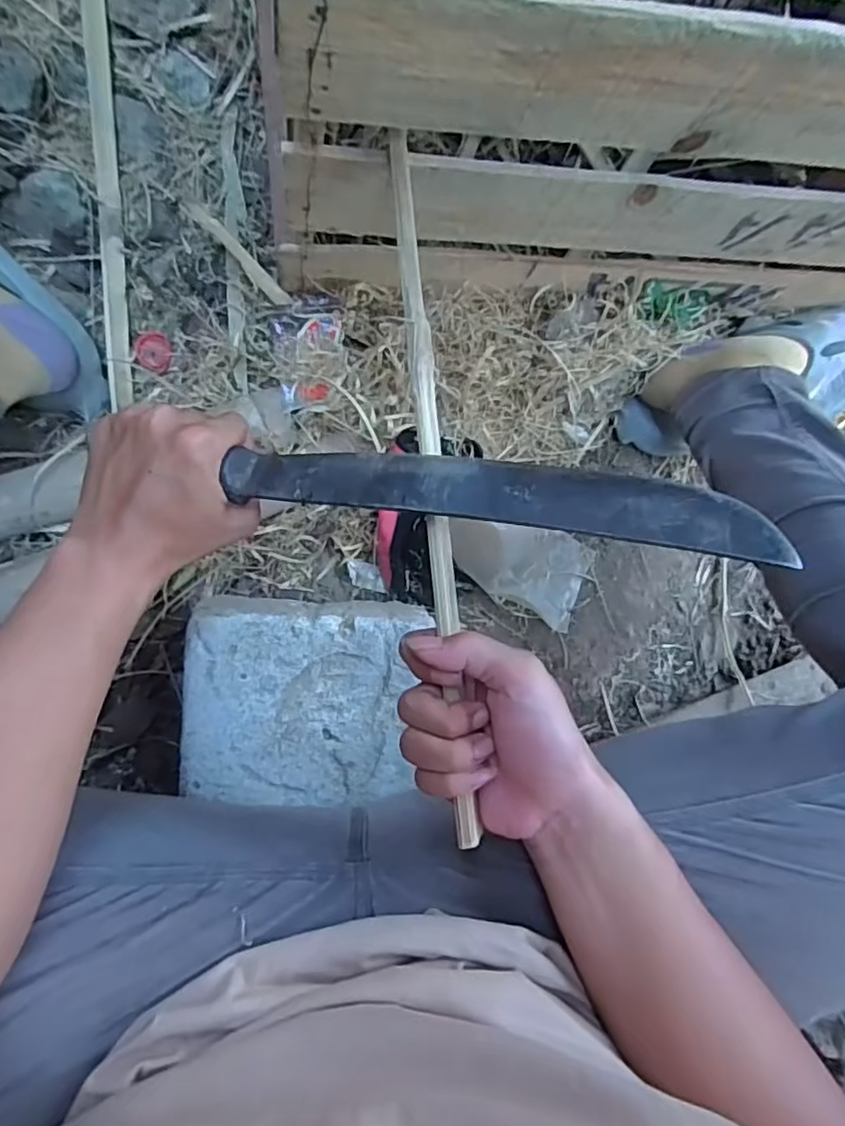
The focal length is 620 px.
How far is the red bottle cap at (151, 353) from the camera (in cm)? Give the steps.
Endpoints: (153, 331), (153, 373)
Physical span ≈ 3.8 cm
Span in pixels = 373 - 331 = 42 px
Distance from the camera = focal length · physical span / span in pixels = 620 · 3.8 / 42 = 56.1 cm
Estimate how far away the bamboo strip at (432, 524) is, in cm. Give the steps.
Endpoints: (395, 132), (473, 848)
Physical span ≈ 39.9 cm
Span in pixels = √((473 - 395)² + (848 - 132)²) = 720 px
Distance from the camera = focal length · physical span / span in pixels = 620 · 39.9 / 720 = 34.4 cm
